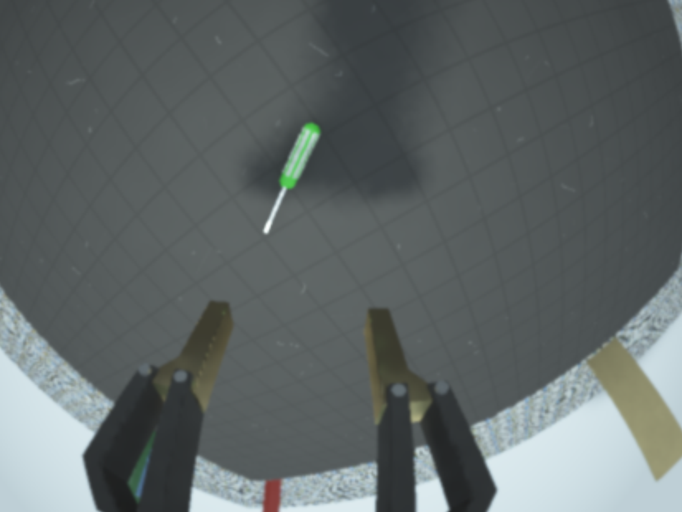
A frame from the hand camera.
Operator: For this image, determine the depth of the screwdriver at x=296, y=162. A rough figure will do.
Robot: Approximately 20 centimetres
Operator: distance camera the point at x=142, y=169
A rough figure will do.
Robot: Approximately 19 centimetres
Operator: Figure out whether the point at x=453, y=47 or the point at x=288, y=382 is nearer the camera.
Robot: The point at x=453, y=47
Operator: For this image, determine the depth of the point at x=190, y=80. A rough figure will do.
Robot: Approximately 17 centimetres
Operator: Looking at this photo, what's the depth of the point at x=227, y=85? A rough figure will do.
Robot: Approximately 17 centimetres
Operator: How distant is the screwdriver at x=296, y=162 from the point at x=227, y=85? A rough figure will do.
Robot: Approximately 8 centimetres
